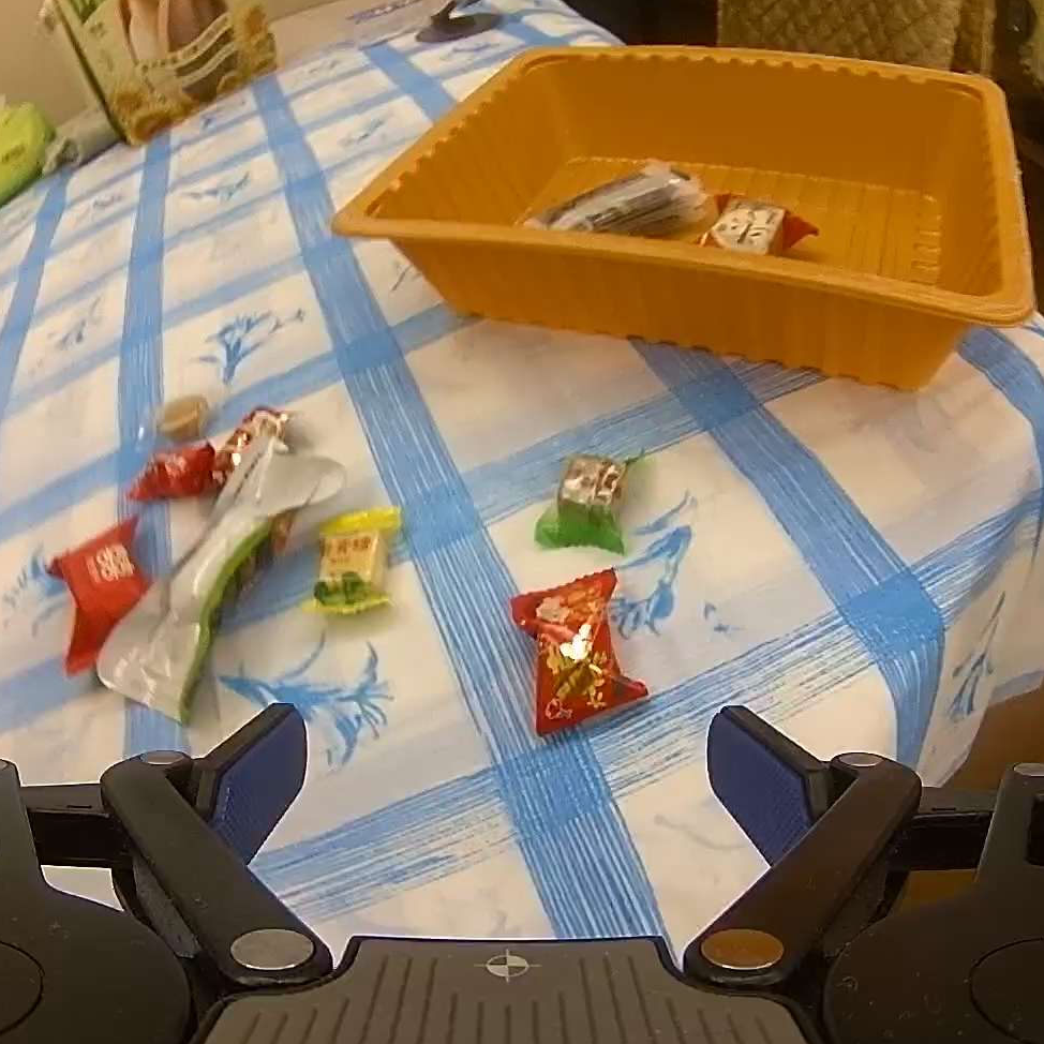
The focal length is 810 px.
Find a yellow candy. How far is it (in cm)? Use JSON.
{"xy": [354, 572], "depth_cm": 27.1}
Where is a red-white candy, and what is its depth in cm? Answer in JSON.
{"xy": [755, 227], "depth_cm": 31.7}
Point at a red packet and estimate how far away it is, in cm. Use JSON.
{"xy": [101, 584], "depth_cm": 28.0}
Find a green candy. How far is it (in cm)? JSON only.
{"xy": [586, 496], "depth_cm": 26.7}
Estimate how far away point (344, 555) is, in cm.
27.7
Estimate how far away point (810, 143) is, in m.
0.375
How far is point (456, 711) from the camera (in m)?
0.244
